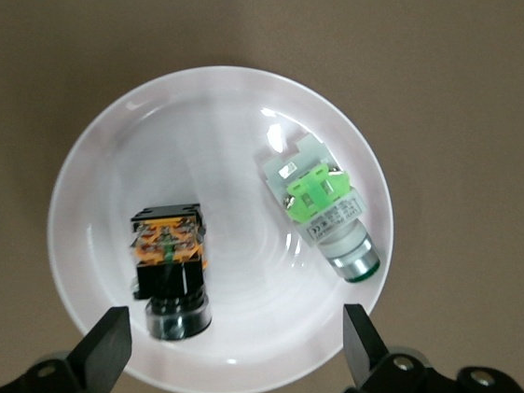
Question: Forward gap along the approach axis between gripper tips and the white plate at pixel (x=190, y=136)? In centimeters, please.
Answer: 4 cm

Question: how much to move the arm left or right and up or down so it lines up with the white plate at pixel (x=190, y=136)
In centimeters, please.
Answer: 3 cm to the left / 8 cm up

